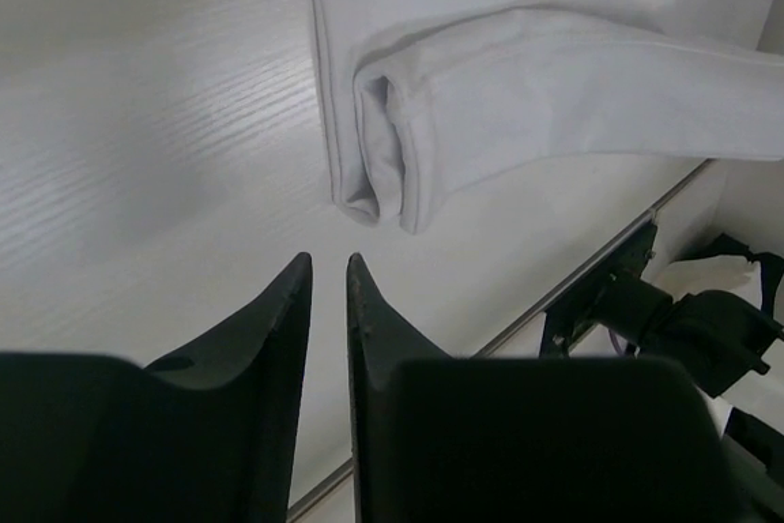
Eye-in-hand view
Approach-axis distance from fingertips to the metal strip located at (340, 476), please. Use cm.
The metal strip located at (340, 476) is 1.4 centimetres ahead.
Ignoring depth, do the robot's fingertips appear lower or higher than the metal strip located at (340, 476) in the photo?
In the photo, the robot's fingertips appear higher than the metal strip located at (340, 476).
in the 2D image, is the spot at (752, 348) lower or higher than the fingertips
In the 2D image, the spot at (752, 348) appears lower than the fingertips.
